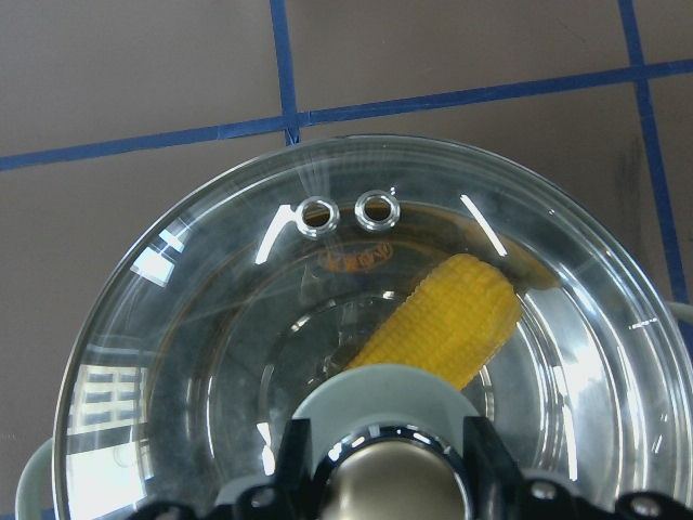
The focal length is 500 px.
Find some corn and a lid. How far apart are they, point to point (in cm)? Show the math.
Corn: pixel (460, 314), depth ≈ 23.6 cm
Lid: pixel (239, 303), depth ≈ 26.1 cm
Difference across the image ≈ 11.0 cm
Depth difference = 26.1 − 23.6 = 2.5 cm
Total distance = √(difference across the image² + depth difference²) = √(11.0² + 2.5²) = 11.3 cm
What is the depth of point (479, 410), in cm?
28.0
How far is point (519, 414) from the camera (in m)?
0.274
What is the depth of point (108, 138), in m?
0.344
